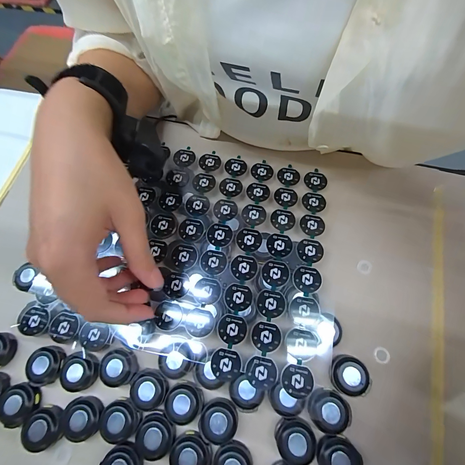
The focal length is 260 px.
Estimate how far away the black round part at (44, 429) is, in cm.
20.7
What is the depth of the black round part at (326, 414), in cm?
20.1
